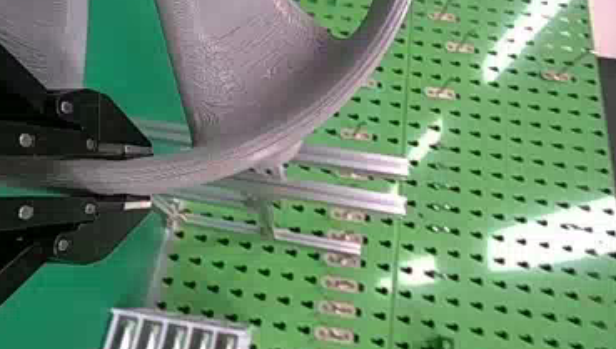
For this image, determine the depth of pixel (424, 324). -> The camera is 0.743 m from pixel (424, 324).
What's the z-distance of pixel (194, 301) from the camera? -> The depth is 0.733 m.
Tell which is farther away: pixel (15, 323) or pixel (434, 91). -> Pixel (434, 91), by depth.
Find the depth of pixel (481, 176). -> Looks like 0.853 m.
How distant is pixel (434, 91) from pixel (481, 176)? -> About 0.243 m apart.
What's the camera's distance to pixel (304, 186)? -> Pixel (304, 186) sits about 0.391 m away.
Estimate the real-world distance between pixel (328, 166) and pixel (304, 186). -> About 0.035 m apart.
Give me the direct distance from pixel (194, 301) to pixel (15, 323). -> 0.371 m
